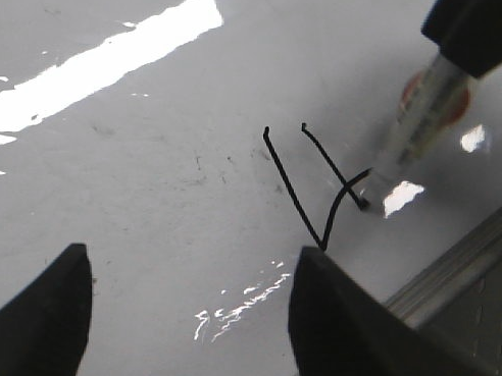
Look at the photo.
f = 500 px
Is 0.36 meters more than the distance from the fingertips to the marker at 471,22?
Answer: Yes
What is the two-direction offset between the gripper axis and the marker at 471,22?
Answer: 0.109 meters to the right and 0.045 meters up
